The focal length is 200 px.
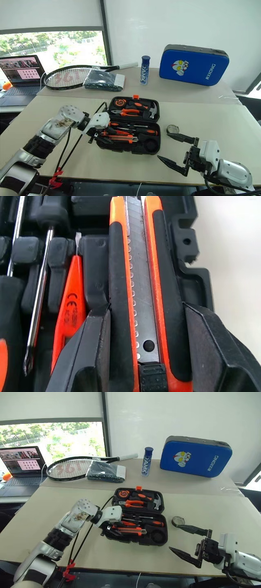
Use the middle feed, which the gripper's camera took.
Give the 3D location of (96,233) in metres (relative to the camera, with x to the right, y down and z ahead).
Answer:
(-0.024, -0.042, 0.143)

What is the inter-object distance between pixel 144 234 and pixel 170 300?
4.2 centimetres

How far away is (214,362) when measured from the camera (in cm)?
6.1

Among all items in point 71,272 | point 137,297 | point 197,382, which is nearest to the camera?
point 197,382

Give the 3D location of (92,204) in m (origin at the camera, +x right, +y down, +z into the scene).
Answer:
(-0.026, -0.060, 0.136)

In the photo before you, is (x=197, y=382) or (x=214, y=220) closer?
(x=197, y=382)

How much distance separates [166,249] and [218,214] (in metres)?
0.082

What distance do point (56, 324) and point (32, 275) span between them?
34 mm

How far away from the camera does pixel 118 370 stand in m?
0.079

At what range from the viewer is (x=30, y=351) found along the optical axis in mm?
108

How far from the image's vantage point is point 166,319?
3.50 inches

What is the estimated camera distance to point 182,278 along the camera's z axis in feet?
0.390

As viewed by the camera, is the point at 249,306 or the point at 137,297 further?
the point at 249,306

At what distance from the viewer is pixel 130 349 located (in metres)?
0.082

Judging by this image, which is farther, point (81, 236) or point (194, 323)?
point (81, 236)

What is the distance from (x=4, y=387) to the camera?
0.097 metres

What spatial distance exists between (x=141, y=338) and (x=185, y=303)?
26mm

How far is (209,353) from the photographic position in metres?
0.064

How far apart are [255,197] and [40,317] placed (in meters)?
0.184

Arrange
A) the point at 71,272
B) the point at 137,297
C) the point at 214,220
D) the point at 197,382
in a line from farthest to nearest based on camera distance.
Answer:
the point at 214,220 > the point at 71,272 > the point at 137,297 > the point at 197,382

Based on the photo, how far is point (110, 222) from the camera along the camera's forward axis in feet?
0.355

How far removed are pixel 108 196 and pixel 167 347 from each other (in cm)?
10.8

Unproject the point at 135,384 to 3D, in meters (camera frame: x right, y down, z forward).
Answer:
(0.002, 0.036, 0.079)
